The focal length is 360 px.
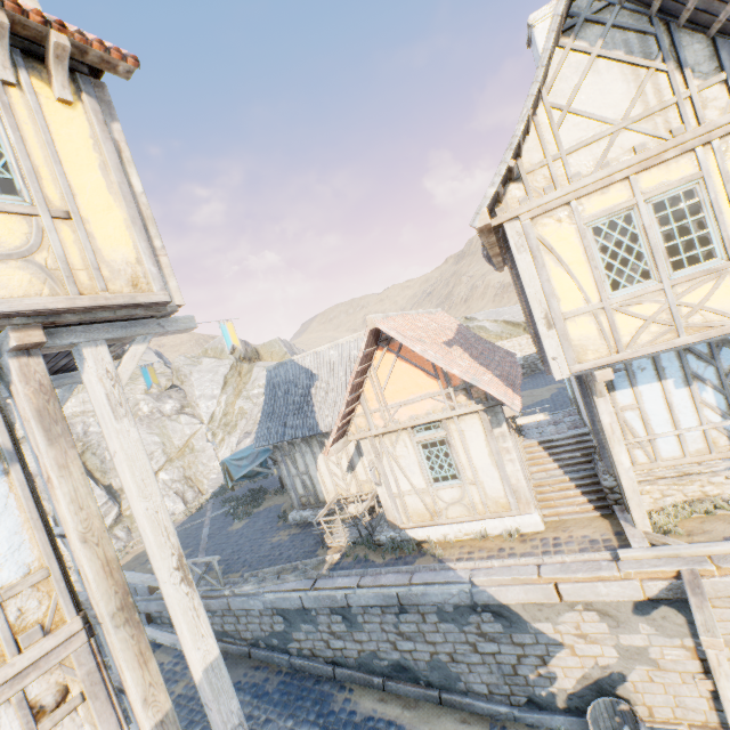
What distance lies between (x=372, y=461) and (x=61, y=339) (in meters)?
7.77

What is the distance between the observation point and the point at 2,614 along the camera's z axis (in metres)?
3.16

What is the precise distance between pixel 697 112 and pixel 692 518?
765 centimetres

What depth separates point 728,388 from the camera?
7496 mm

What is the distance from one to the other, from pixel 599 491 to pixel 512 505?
7.21 feet

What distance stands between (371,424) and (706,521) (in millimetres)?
7539

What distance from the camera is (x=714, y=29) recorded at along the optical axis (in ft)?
16.8

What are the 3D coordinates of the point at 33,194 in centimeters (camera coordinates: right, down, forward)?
(-330, -170, 363)

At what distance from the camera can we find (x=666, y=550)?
683cm

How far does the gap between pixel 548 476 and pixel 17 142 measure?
11952mm

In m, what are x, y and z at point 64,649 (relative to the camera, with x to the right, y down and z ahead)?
(-2.79, 2.64, 3.39)

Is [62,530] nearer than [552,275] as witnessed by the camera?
Yes

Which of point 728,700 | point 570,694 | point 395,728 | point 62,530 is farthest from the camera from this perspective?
point 395,728

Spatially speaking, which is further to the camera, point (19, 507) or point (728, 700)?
point (728, 700)

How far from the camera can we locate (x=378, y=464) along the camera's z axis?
10578 mm

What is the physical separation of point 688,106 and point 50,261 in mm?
8673

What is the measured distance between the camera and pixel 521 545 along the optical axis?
8.74 metres

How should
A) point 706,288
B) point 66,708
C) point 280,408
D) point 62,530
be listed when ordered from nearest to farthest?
point 66,708 < point 62,530 < point 706,288 < point 280,408

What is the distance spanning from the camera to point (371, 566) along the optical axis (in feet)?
32.9

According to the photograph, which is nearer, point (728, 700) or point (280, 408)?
point (728, 700)

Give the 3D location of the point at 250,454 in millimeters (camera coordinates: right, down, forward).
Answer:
(-5059, 3952, 16109)

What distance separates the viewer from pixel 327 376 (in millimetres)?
14812

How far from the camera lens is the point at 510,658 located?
26.1 ft
